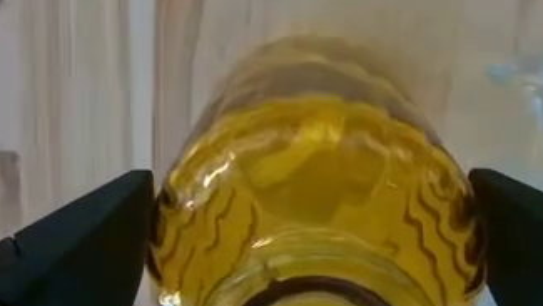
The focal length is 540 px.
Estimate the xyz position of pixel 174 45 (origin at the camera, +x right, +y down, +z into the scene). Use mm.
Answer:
(-29, -32, 160)

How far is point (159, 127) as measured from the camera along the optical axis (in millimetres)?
170

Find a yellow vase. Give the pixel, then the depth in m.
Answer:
(304,214), 0.089 m

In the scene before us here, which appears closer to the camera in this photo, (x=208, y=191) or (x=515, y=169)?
(x=208, y=191)

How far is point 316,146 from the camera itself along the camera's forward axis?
3.48 inches

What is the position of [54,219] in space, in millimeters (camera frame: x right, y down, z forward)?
(-32, 10, 81)

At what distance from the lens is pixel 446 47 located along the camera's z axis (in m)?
0.156

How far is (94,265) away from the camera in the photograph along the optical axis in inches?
3.12

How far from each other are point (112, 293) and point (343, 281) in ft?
0.119

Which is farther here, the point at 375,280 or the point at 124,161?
the point at 124,161

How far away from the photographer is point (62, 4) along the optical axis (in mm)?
157

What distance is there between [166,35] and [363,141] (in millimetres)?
91

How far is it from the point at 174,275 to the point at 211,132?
2.5 centimetres

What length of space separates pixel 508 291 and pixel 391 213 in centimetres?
2.5

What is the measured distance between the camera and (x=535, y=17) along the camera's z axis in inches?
5.97

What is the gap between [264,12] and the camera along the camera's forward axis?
0.509 ft

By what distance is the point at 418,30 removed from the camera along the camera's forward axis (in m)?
0.155

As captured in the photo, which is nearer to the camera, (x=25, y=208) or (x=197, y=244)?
(x=197, y=244)
